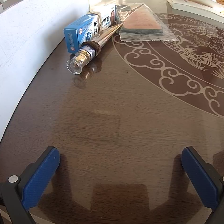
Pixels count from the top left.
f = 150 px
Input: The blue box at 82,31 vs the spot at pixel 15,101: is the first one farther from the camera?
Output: Yes.
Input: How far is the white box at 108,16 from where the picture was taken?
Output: Its depth is about 22.4 cm.
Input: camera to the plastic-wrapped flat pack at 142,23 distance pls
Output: Its depth is about 22.7 cm.
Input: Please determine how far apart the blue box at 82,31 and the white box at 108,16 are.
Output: Looks like 9.1 cm.
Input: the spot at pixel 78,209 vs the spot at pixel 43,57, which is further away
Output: I think the spot at pixel 43,57.
